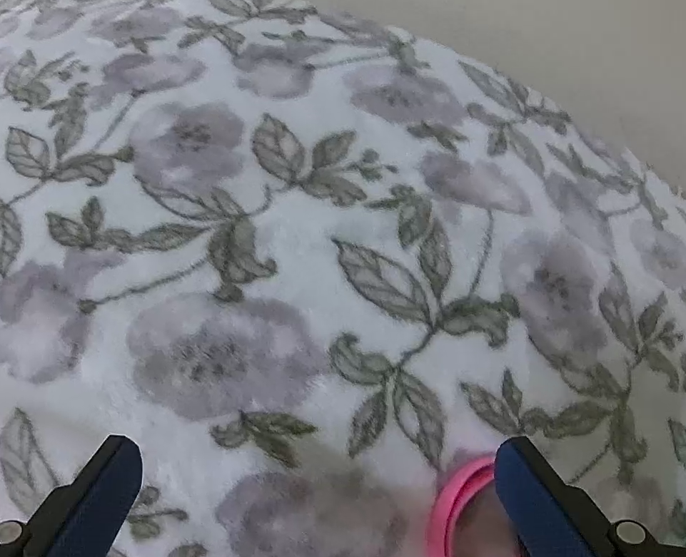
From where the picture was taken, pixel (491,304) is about 200 mm away.
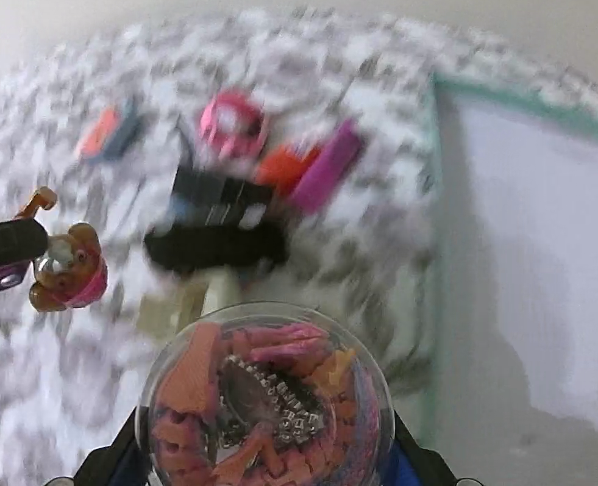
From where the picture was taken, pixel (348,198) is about 247 mm away.
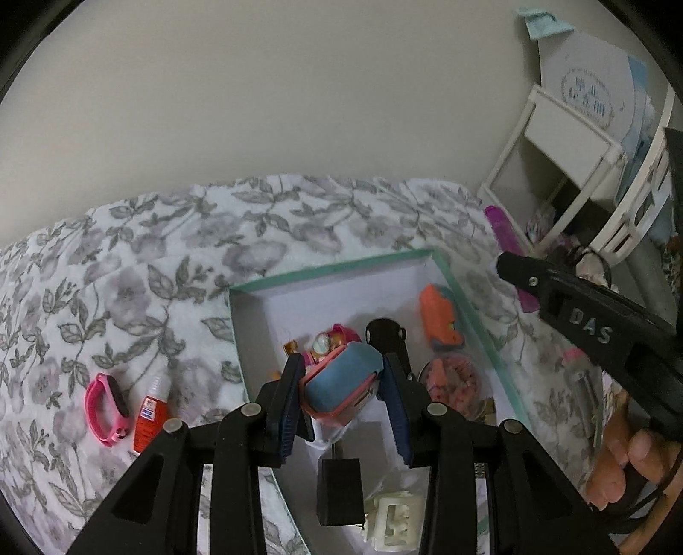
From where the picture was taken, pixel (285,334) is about 232 mm away.
